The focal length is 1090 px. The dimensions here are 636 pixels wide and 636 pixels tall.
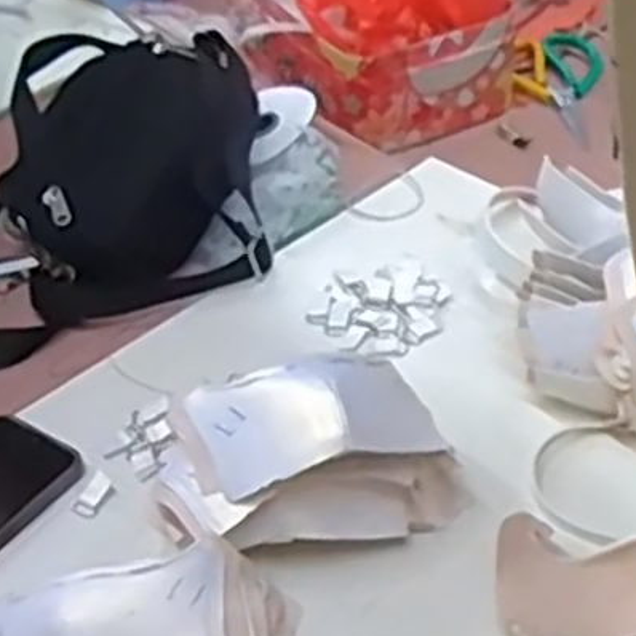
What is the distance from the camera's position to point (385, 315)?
70.8 cm

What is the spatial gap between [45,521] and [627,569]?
31.4 cm

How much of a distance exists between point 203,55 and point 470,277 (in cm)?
28.4

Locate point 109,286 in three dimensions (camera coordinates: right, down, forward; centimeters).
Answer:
(-15.0, -2.2, 80.4)

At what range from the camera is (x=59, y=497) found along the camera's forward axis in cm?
61.6

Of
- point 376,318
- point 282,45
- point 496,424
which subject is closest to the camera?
point 496,424

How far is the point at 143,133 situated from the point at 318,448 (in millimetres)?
385

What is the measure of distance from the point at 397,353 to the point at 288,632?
0.694ft

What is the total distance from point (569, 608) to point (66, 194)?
0.464 meters

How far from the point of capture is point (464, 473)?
0.601 m

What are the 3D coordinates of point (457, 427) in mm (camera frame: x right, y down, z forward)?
(81, 63, 625)

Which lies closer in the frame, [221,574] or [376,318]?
[221,574]

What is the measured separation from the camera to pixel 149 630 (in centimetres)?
49.1

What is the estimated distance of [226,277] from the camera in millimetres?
748

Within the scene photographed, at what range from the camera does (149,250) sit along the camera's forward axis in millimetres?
819

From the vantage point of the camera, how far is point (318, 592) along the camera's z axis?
549mm

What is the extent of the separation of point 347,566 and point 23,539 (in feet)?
0.594

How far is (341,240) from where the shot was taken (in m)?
0.783

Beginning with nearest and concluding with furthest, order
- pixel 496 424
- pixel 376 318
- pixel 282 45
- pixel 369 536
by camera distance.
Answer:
pixel 369 536 < pixel 496 424 < pixel 376 318 < pixel 282 45

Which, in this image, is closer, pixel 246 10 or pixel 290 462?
pixel 290 462

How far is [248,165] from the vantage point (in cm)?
85.0

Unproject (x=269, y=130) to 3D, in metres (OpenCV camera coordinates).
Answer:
(-0.037, -0.145, 0.869)

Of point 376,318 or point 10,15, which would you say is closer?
point 376,318
